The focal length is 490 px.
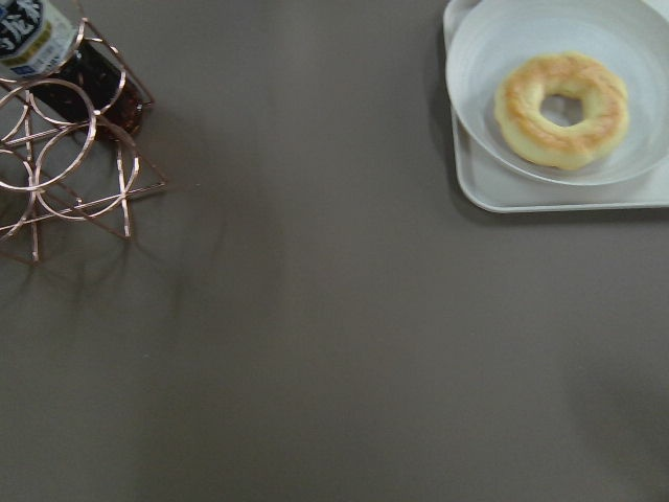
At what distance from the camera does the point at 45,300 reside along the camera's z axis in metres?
0.426

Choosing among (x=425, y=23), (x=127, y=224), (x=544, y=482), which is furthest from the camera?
(x=425, y=23)

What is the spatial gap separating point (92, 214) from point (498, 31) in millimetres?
412

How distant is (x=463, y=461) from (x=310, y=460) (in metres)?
0.113

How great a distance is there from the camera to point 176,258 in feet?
1.400

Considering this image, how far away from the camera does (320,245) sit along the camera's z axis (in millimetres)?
418

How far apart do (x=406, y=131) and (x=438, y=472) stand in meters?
0.284

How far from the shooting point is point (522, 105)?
405 millimetres

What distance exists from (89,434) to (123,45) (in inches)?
15.04

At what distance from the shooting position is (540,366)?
14.64 inches

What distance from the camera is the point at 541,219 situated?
40.7 centimetres

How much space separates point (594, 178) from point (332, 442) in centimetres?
30.6

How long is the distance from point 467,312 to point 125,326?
0.285 m

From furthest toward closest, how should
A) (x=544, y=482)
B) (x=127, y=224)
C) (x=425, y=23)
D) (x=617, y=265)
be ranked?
1. (x=425, y=23)
2. (x=127, y=224)
3. (x=617, y=265)
4. (x=544, y=482)

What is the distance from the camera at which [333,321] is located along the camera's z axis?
0.397m

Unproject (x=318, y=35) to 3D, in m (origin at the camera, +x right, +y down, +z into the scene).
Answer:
(-0.017, -0.219, 0.487)

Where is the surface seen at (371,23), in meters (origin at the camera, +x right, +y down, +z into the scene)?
(0.036, -0.230, 0.485)

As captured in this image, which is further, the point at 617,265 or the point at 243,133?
the point at 243,133

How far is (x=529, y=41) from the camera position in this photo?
0.451 metres

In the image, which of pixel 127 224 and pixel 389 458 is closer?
pixel 389 458

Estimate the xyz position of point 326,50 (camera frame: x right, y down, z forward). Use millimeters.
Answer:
(-8, -201, 480)

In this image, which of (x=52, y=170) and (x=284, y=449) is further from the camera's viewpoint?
(x=52, y=170)

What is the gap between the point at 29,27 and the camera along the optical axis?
1.134ft
